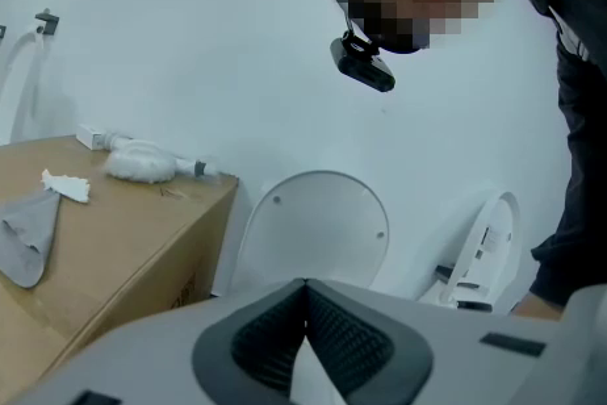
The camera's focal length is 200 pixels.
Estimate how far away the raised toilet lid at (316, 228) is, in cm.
48.4
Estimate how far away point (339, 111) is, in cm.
60.8
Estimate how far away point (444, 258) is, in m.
0.772
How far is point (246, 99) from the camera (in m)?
0.587
